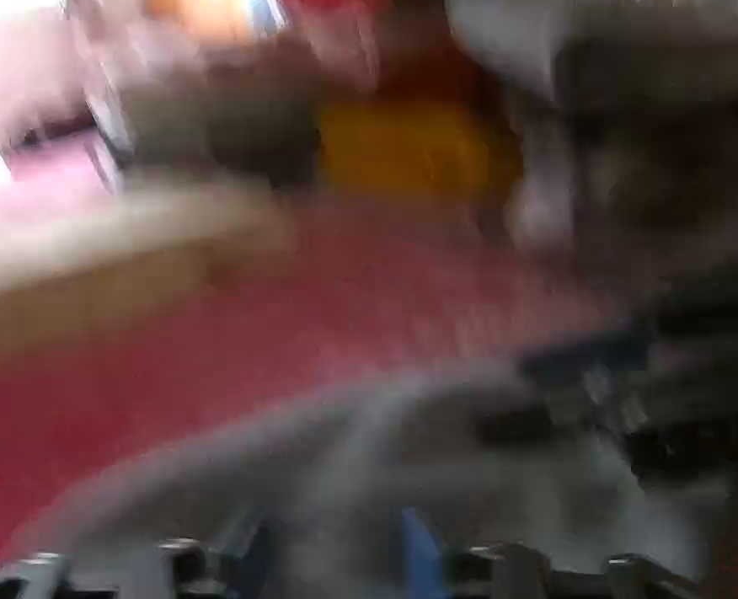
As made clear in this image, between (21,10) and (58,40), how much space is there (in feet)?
0.87

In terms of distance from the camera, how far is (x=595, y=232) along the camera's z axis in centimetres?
31.9

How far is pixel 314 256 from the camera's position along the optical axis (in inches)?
17.86

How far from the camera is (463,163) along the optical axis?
16.27 inches

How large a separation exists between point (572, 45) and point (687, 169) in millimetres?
90

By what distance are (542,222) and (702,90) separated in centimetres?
12.3

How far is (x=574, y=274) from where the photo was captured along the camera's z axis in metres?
0.38

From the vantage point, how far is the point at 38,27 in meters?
2.61

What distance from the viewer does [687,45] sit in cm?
30.0

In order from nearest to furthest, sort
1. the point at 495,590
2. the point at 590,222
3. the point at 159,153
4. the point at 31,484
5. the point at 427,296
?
the point at 495,590
the point at 31,484
the point at 590,222
the point at 427,296
the point at 159,153

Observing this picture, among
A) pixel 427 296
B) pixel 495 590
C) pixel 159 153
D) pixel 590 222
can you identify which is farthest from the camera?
pixel 159 153

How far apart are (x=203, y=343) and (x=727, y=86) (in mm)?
339

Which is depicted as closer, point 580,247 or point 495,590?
point 495,590

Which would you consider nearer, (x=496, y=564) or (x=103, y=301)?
(x=496, y=564)

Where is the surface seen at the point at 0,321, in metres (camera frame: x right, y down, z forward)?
(-0.199, 0.007, 0.297)

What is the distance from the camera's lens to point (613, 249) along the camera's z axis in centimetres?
32.1

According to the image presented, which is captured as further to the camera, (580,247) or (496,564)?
(580,247)

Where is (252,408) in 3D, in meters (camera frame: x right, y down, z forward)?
(-0.054, 0.050, 0.286)

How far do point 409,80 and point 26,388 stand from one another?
32.0 centimetres

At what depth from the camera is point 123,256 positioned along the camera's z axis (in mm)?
343

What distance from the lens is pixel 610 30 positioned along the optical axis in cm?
27.8

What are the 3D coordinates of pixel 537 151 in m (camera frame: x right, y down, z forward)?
(0.097, -0.087, 0.347)

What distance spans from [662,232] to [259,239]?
0.778 feet
